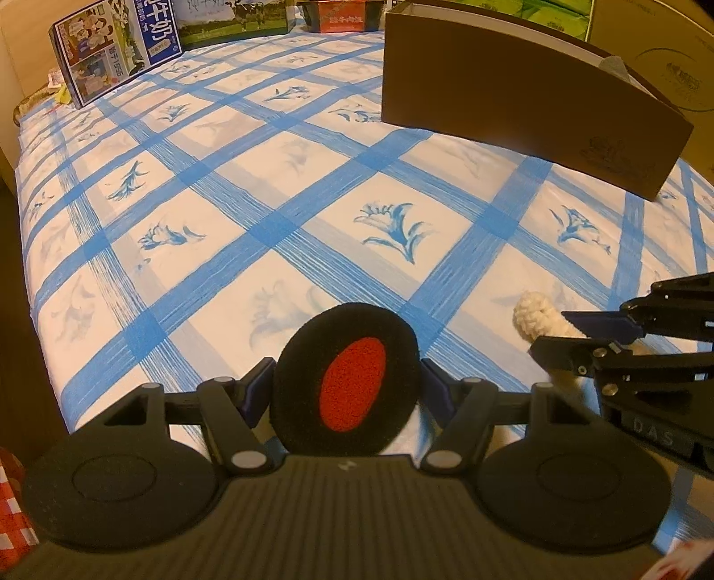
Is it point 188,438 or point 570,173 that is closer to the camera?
point 188,438

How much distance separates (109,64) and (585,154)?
0.837 m

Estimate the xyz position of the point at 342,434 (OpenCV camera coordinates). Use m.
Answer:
(-0.002, 0.063, 0.130)

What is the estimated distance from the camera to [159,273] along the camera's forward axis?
203 millimetres

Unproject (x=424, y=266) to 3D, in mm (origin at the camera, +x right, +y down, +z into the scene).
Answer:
(48, -10, 205)

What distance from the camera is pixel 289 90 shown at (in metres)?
0.367

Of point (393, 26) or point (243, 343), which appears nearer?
point (243, 343)

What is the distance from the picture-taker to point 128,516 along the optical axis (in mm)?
37

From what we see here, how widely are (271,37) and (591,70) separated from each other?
66.0 centimetres

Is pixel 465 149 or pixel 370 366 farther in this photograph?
pixel 465 149

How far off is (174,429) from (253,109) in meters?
0.342

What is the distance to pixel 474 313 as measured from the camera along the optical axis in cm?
18.5

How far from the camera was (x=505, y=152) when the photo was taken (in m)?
0.285

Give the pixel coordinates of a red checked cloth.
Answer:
(11,512)

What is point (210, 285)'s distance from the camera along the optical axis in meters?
0.197

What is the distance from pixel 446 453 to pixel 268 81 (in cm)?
47.6

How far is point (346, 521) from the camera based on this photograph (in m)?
0.045

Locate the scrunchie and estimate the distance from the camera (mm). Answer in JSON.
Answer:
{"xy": [533, 314], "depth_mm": 166}

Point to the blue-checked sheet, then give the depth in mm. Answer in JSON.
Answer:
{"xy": [277, 214], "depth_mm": 232}

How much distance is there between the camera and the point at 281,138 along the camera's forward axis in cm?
29.4
